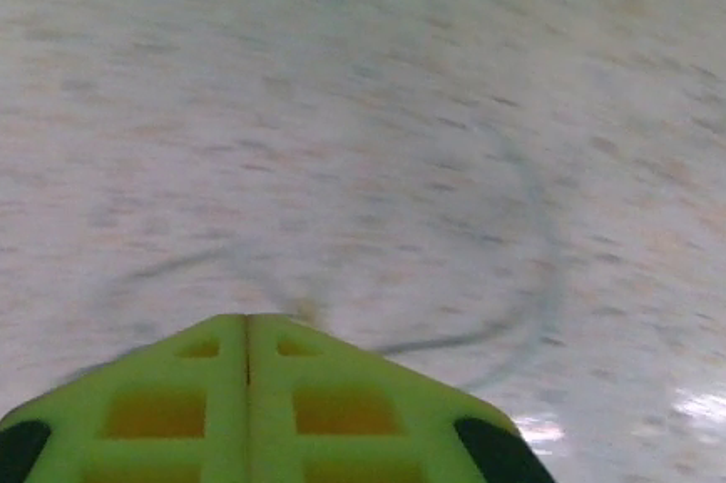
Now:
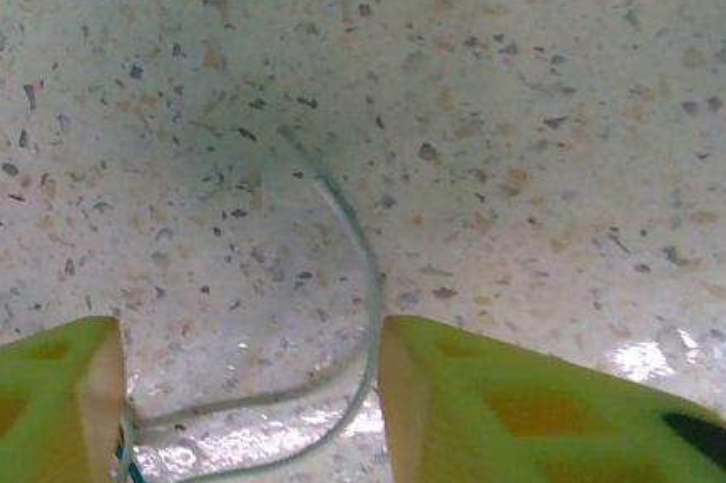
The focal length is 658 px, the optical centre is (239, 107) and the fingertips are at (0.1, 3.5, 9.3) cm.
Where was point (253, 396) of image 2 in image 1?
[436, 340]
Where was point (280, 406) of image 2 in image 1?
[458, 349]
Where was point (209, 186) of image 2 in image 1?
[420, 164]
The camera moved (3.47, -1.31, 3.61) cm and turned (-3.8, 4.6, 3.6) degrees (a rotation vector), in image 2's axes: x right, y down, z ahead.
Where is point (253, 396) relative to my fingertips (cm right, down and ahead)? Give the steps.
Match in image 1: (436, 340)
Lens distortion: small
Corrected for the turn = (436, 340) rotated by (3.8, -4.6, -3.6) degrees = (389, 277)
Shift in x = 389 − 253 = 136 px
Pixels from centre = 389 − 239 = 150 px
Depth = (focal length × move right − pixels from centre × move ahead) ÷ shift = (658 × 3.47 − 150 × 3.61) ÷ 136 = (2283.26 − 541.5) ÷ 136 = 1741.76 ÷ 136 = 12.8 cm
Right of the camera = (x − centre x) × depth ÷ focal length = (253 − 239) × 12.8 ÷ 658 = 0.3 cm
Down from the camera = (y − centre y) × depth ÷ focal length = (396 − 107) × 12.8 ÷ 658 = 5.6 cm
From the fingertips = (right, down, depth) − fingertips = (0.3, 5.6, 12.8) − (0.1, 3.5, 9.3) = (0.2, 2.1, 3.5) cm
Would closing now pinch that exact spot? no
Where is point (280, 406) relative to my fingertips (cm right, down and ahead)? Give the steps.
Match in image 1: (458, 349)
Lens distortion: small
Corrected for the turn = (458, 349) rotated by (3.8, -4.6, -3.6) degrees = (410, 284)
Shift in x = 410 − 280 = 130 px
Pixels from centre = 410 − 239 = 171 px
Depth = (focal length × move right − pixels from centre × move ahead) ÷ shift = (658 × 3.47 − 171 × 3.61) ÷ 130 = (2283.26 − 617.31) ÷ 130 = 1665.95 ÷ 130 = 12.8 cm
Right of the camera = (x − centre x) × depth ÷ focal length = (280 − 239) × 12.8 ÷ 658 = 0.8 cm
Down from the camera = (y − centre y) × depth ÷ focal length = (406 − 107) × 12.8 ÷ 658 = 5.8 cm
From the fingertips = (right, down, depth) − fingertips = (0.8, 5.8, 12.8) − (0.1, 3.5, 9.3) = (0.7, 2.3, 3.5) cm
Would closing now pinch that exact spot? no
